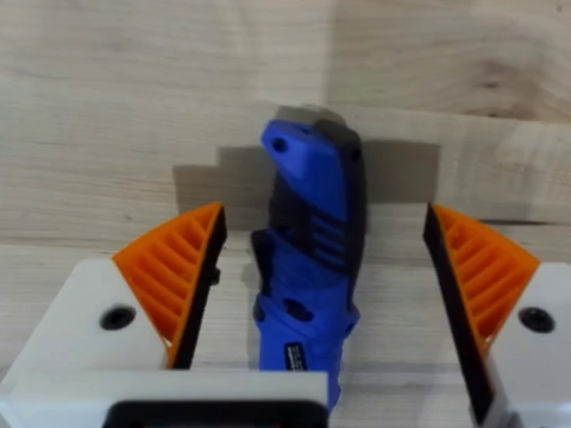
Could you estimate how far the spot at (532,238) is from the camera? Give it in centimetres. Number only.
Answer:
24.8
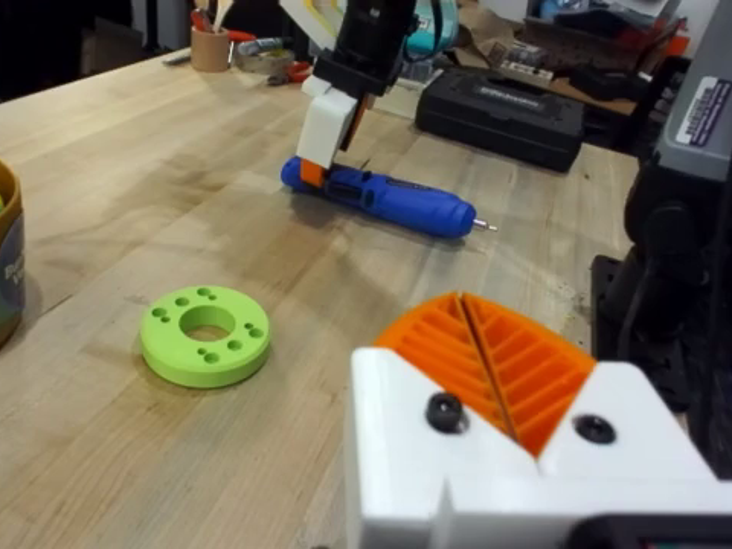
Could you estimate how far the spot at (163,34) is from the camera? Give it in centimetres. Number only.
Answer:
282.6
